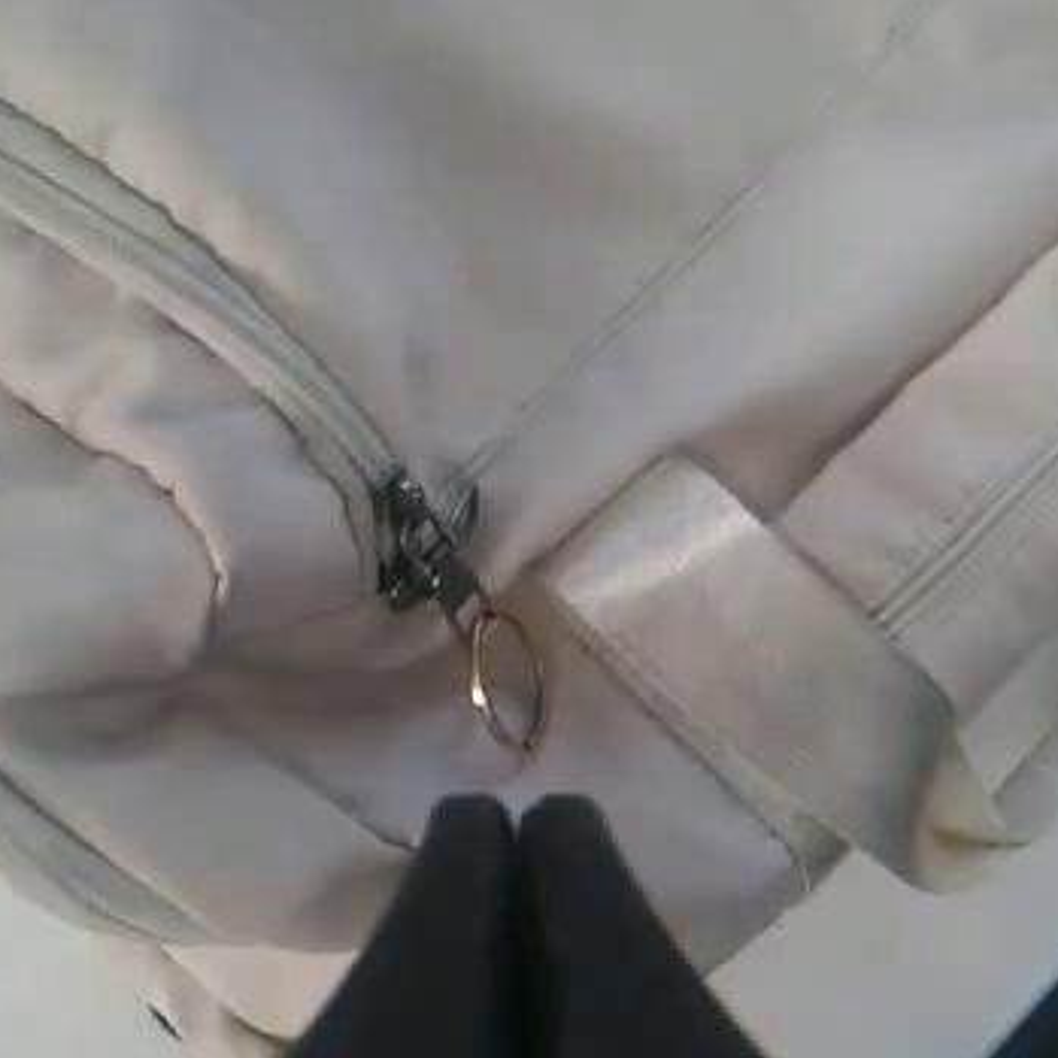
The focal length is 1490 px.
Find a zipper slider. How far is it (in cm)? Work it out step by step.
Pixel: (425, 568)
Edges: (400, 471), (507, 749)
Apparent span = √((507 − 400)² + (749 − 471)²) = 298 px
True span ≈ 5.8 cm
Depth = focal length × true span ÷ apparent span = 1490 × 5.8 ÷ 298 = 29.0 cm
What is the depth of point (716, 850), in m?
0.307
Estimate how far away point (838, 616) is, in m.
0.297
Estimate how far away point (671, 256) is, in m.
0.354
